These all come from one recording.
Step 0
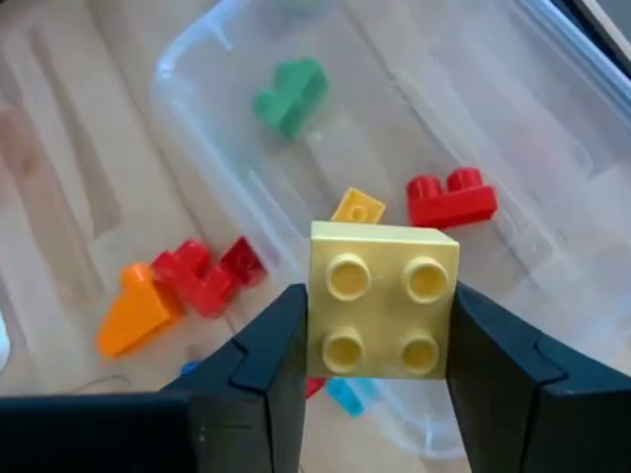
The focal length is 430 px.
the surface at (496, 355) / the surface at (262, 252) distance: 302 mm.
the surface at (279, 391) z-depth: 68 mm.
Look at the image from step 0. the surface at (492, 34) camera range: 352 mm.
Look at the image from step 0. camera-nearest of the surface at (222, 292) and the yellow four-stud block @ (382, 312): The yellow four-stud block @ (382, 312).
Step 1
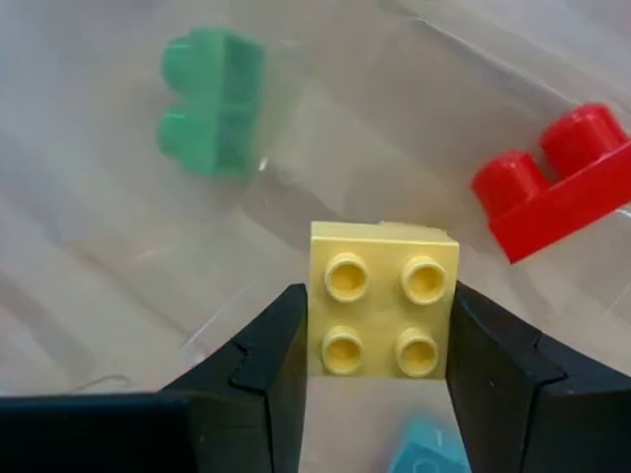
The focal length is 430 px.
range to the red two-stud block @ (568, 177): 151 mm.
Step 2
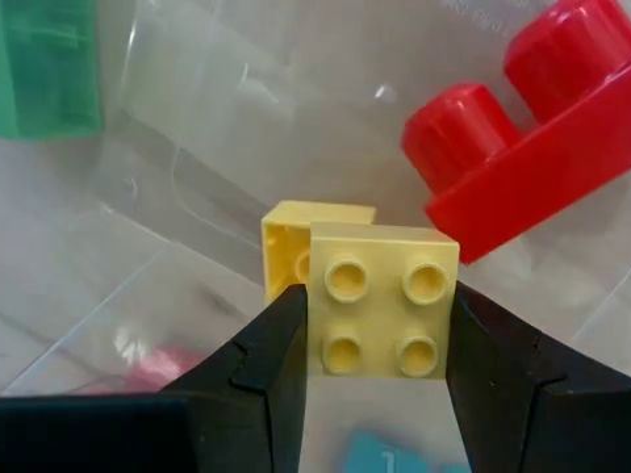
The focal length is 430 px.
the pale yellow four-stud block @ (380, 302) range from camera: 92 mm.
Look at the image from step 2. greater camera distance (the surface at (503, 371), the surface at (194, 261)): The surface at (194, 261).
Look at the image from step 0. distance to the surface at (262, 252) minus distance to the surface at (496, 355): 293 mm.
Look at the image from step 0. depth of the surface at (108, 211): 395 mm.
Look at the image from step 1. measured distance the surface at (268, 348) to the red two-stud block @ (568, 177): 134 mm.
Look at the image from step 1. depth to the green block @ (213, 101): 192 mm.
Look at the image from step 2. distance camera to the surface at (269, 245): 117 mm.
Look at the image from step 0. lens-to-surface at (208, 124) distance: 388 mm.
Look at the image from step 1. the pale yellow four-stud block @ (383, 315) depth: 92 mm.
